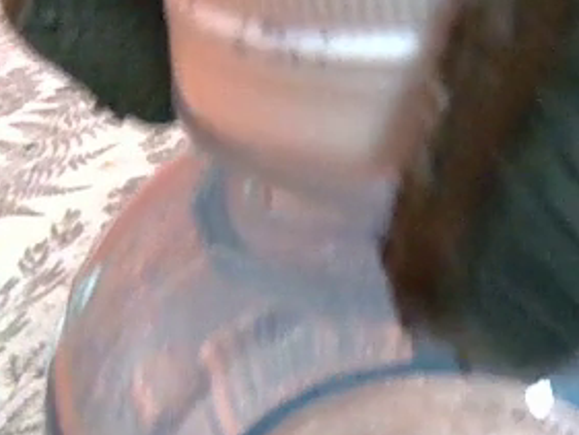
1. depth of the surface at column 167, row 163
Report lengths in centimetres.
About 45.4 cm
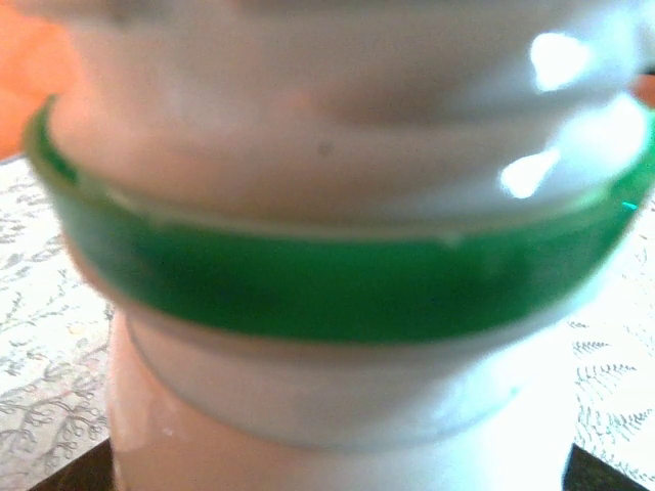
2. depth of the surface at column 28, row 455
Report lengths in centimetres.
About 19.1 cm
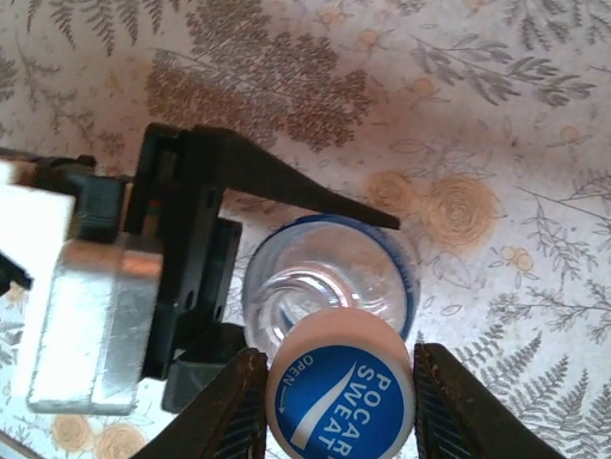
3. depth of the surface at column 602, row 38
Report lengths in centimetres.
About 25.2 cm
